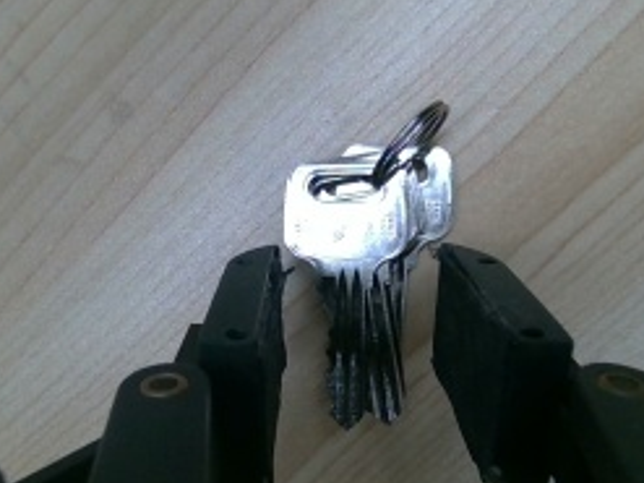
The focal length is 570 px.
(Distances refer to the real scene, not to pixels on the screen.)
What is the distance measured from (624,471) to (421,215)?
6.7 cm

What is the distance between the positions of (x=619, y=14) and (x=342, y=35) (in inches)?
2.15

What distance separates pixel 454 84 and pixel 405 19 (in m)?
0.017

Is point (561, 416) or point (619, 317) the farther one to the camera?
point (619, 317)

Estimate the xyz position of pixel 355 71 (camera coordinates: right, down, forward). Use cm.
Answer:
(0.7, -3.5, 11.9)

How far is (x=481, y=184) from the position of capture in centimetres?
11.7

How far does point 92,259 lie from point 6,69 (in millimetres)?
47

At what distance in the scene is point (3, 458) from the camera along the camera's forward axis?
124 millimetres

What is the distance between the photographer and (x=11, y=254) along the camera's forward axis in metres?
0.125

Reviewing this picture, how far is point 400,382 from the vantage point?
0.115 meters

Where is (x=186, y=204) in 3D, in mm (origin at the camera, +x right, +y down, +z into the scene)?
(-29, -8, 122)

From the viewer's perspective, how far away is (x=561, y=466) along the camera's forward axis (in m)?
0.071

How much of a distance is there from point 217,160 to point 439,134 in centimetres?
4.7

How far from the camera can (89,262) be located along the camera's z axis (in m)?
0.123

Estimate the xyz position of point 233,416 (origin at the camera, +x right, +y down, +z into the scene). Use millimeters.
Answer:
(-12, 23, 73)

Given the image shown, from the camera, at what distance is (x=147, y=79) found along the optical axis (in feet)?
0.403

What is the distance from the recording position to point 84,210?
0.123 metres

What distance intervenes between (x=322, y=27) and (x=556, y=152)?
5.4 cm

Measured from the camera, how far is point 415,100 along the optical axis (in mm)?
118

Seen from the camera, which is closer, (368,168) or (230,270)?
(230,270)
